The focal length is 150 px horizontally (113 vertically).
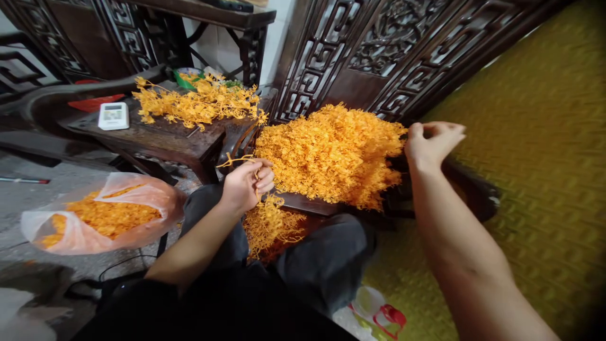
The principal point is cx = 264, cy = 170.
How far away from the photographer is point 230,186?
23.2cm

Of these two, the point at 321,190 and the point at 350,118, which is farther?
the point at 321,190

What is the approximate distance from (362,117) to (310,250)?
0.535m

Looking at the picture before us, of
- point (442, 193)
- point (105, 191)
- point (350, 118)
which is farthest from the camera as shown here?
point (105, 191)

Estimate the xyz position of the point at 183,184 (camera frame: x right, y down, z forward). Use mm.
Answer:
(-460, 105, 838)

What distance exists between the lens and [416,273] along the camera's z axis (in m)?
0.468

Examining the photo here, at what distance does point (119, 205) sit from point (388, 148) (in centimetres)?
91.7

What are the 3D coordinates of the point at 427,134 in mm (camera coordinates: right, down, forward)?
(349, -102, 319)

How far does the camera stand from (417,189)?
0.306 meters

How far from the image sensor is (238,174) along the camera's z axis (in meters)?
0.236

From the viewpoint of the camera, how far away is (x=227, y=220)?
0.821 ft

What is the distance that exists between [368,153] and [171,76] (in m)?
0.740

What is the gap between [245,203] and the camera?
248 millimetres

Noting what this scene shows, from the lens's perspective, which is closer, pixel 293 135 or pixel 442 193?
pixel 442 193

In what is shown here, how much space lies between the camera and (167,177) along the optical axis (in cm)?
76.9

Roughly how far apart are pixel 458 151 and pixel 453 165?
103 millimetres

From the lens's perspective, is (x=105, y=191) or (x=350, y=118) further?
(x=105, y=191)

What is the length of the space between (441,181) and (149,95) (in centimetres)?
70.5

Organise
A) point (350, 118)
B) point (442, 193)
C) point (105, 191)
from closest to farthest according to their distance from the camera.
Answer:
1. point (442, 193)
2. point (350, 118)
3. point (105, 191)

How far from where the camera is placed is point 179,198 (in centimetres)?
61.8

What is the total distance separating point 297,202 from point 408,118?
0.616 m

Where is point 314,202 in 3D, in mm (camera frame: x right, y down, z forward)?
(174, 149, 519)

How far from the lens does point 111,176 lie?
0.523m
